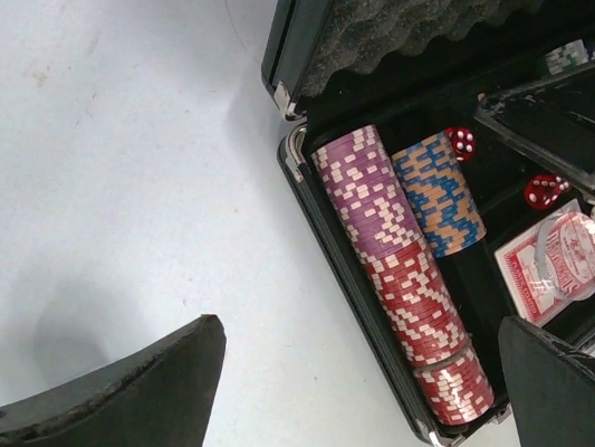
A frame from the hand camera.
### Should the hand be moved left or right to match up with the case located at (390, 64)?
Right.

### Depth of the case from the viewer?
0.266 m.

